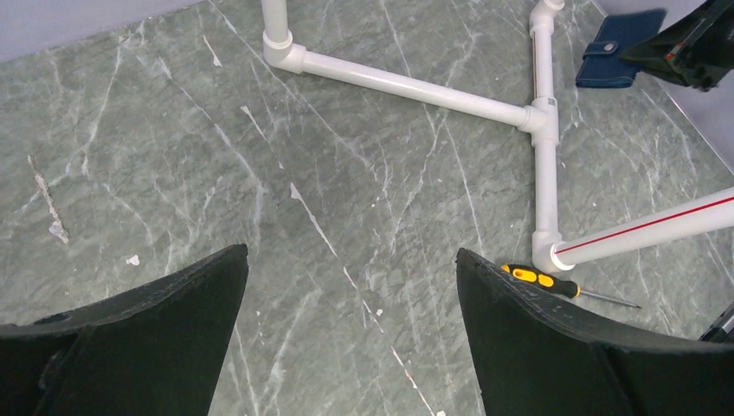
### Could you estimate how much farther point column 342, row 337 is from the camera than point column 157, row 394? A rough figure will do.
31 cm

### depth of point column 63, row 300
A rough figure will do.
35 cm

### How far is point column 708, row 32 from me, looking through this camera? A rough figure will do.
39 cm

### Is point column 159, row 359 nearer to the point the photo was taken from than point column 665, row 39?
yes

